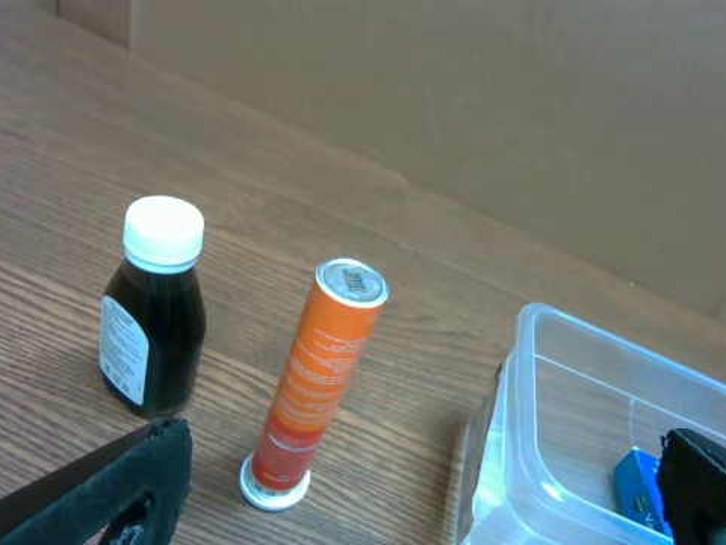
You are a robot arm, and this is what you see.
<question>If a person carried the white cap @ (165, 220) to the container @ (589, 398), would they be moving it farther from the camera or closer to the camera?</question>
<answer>Farther</answer>
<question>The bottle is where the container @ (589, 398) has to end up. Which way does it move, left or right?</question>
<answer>Left</answer>
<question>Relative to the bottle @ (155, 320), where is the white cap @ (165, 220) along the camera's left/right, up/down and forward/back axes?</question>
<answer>0.01m to the right; 0.04m up; 0.01m back</answer>
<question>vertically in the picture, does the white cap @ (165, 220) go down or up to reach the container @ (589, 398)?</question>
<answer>Down</answer>
